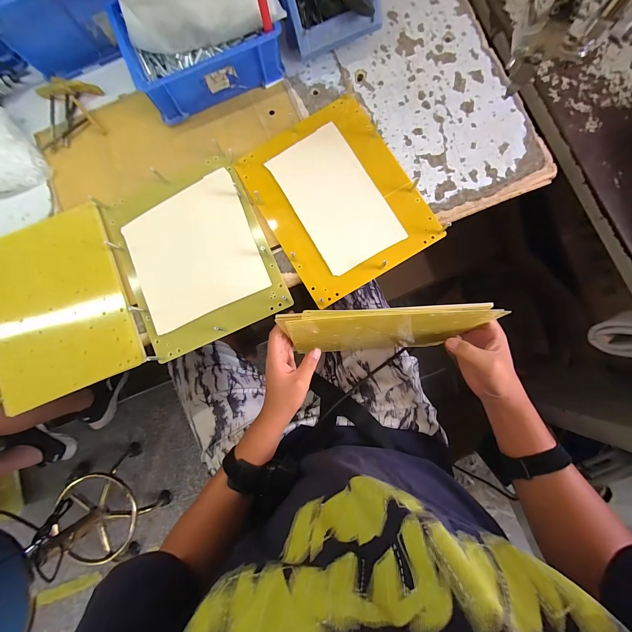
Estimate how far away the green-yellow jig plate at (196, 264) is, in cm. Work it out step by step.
Opposite edges: (154, 184), (221, 338)
True size: about 23.0 cm
Apparent size = sqrt((221 - 154)^2 + (338 - 184)^2) = 168 px
Focal length: about 280 px
Depth = focal length * true size / apparent size = 280 * 23.0 / 168 = 38.3 cm
